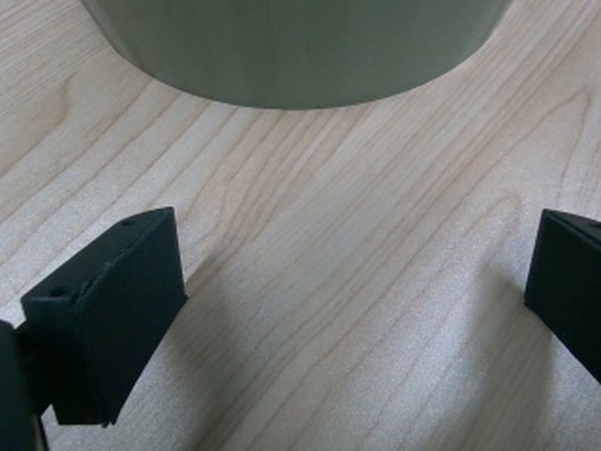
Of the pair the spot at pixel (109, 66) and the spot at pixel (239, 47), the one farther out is the spot at pixel (109, 66).
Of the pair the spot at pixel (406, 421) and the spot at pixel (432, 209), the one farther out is the spot at pixel (432, 209).
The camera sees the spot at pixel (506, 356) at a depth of 9.0 centimeters.
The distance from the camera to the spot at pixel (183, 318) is 9.8 centimeters.
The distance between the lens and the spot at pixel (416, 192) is 11.0 centimeters.
